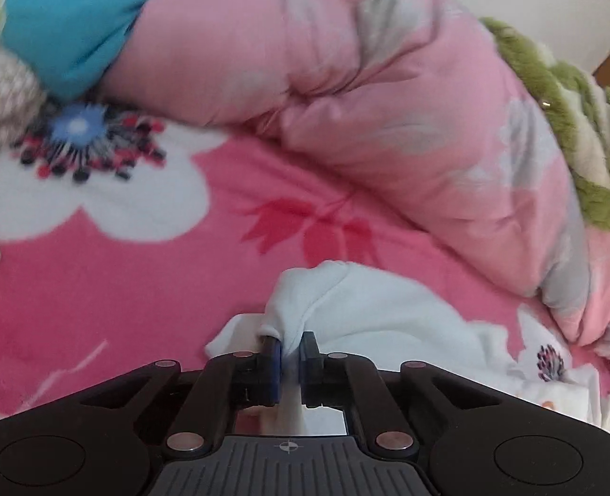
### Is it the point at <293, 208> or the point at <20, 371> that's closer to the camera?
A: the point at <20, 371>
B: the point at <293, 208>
A

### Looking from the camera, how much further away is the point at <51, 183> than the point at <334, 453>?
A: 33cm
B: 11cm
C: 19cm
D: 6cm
B

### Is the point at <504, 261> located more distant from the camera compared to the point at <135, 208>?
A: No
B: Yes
B

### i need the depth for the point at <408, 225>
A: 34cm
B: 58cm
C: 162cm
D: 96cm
A

